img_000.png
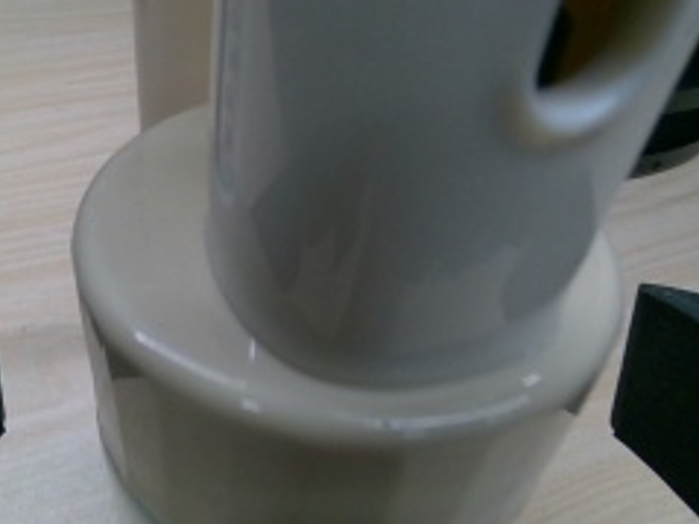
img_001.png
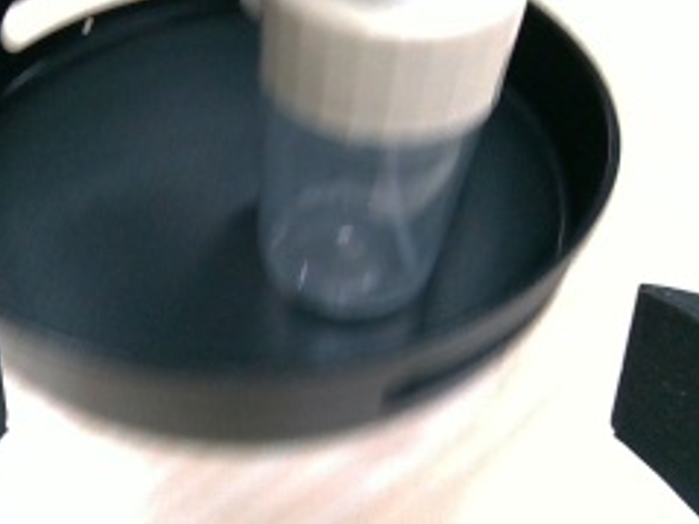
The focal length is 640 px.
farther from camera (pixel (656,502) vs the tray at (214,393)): Pixel (656,502)
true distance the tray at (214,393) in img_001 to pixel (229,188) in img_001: 0.110 meters
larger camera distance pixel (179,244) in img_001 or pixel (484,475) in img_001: Pixel (179,244) in img_001
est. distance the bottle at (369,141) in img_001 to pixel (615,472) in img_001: 0.114 meters
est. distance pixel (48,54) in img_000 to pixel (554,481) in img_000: 0.307 meters
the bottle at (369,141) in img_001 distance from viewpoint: 0.165 meters
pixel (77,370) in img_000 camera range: 0.174 meters
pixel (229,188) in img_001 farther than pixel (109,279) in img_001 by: 0.034 meters
